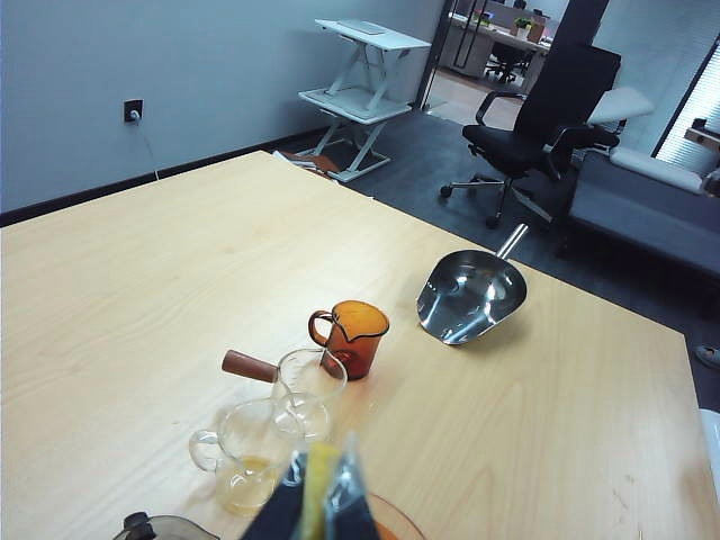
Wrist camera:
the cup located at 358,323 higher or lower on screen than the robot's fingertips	higher
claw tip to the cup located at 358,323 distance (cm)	40
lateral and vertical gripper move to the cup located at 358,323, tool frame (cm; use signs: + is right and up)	-1, -21
